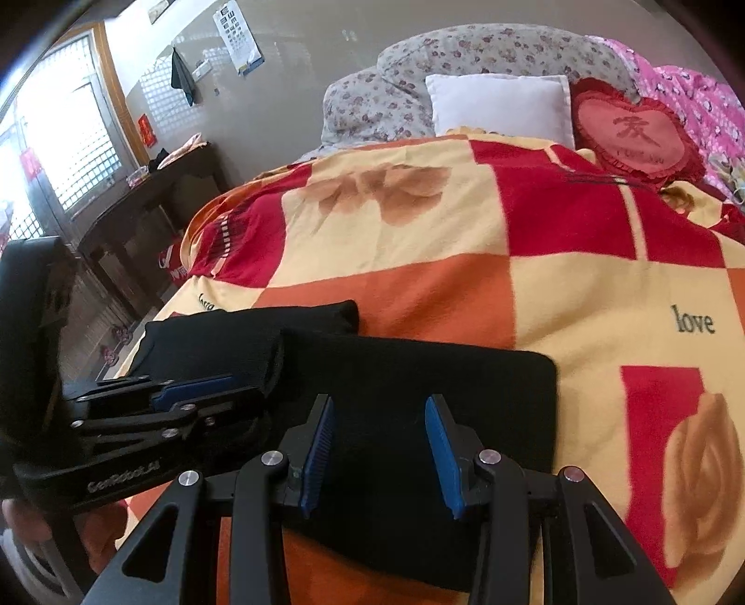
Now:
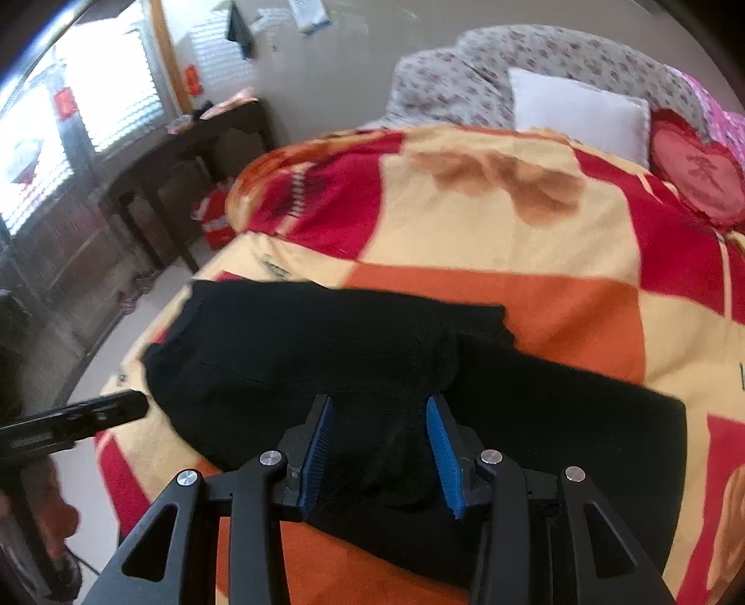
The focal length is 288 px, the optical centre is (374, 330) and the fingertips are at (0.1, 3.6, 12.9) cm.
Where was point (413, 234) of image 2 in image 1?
[304, 256]
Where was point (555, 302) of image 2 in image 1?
[409, 288]
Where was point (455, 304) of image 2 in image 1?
[312, 307]
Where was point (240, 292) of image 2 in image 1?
[176, 325]
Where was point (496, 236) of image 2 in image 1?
[363, 242]
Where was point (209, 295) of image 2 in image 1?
[157, 332]
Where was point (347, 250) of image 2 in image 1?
[259, 280]
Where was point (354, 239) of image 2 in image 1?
[264, 270]
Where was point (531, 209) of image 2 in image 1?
[394, 211]
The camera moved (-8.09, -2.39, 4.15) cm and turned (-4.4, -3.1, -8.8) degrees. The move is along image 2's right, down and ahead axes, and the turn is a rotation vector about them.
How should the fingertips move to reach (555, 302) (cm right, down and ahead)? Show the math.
Same point in image 1: (409, 288)
Lens distortion: too large to triangulate
Estimated depth ≈ 17.0 cm
Right of the camera ≈ 12.5 cm
Down from the camera ≈ -1.9 cm
Offset = (right, down, depth) - fingertips = (12.5, -1.9, 17.0) - (0.1, 3.6, 12.9) = (12.4, -5.5, 4.1) cm
Between the fingers? no
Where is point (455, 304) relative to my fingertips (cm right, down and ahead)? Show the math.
Same point in image 1: (312, 307)
Lens distortion: small
Without the rotation = (312, 307) rotated by (4.4, 3.1, 8.8) degrees = (333, 277)
Disparity in x = 333 - 455 = -122 px
Pixels from centre = 333 - 374 = -41 px
Depth = (focal length · move right - pixels from centre · move ahead) / disparity = (288 · (-8.09) - (-41) · 4.15) / (-122) = (-2329.92 - (-170.15)) / (-122) = -2159.77 / (-122) = 17.7 cm
Right of the camera ≈ 5.2 cm
Down from the camera ≈ -1.6 cm
Offset = (right, down, depth) - fingertips = (5.2, -1.6, 17.7) - (0.1, 3.6, 12.9) = (5.1, -5.2, 4.8) cm
Between the fingers? no
